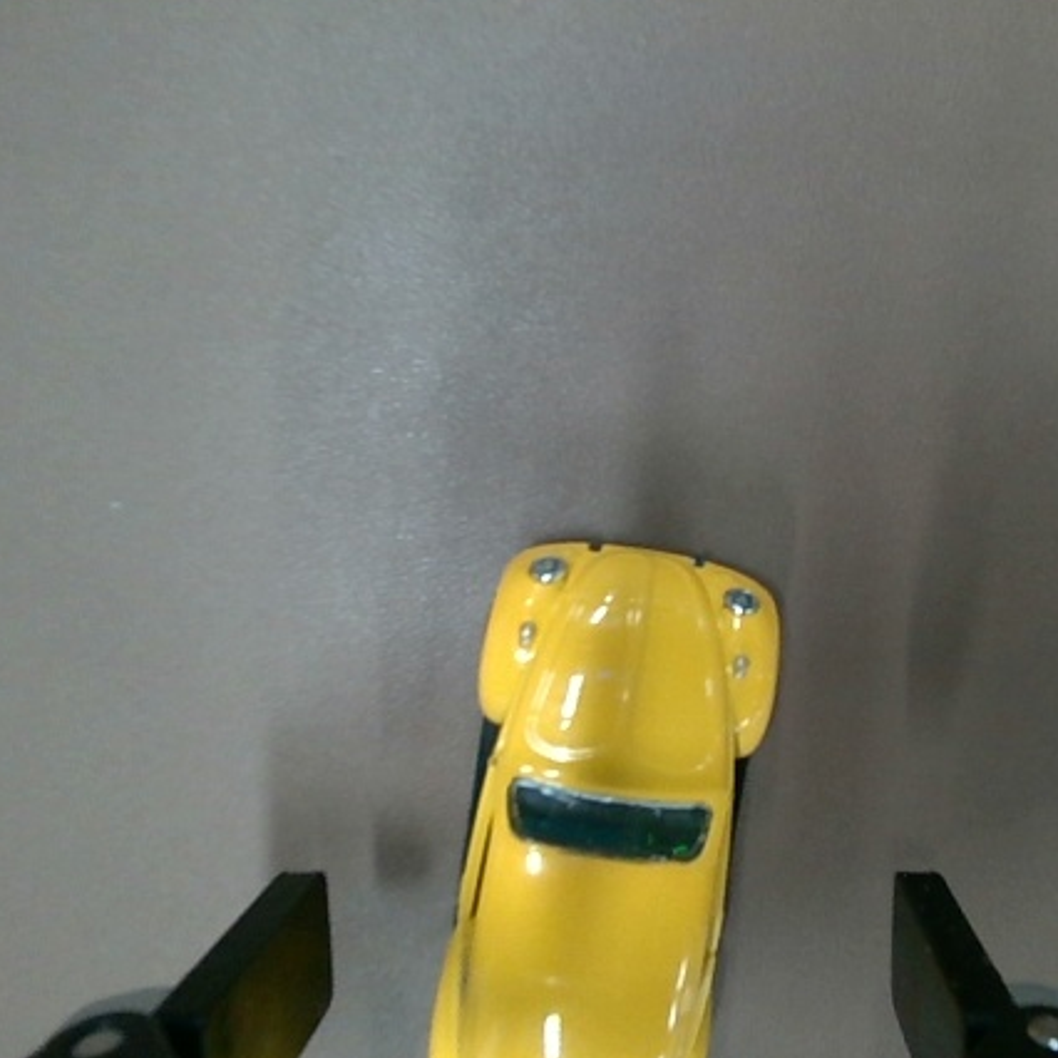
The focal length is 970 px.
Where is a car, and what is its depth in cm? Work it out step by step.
Location: (607, 828)
Edges: (471, 820), (727, 854)
Size in the image = √((727 - 471)² + (854 - 820)²) = 258 px
Real size ≈ 3.9 cm
Depth = focal length × real size / size in the image = 970 × 3.9 / 258 = 14.7 cm
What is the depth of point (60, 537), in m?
0.163
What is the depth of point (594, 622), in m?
0.144
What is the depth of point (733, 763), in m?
0.148
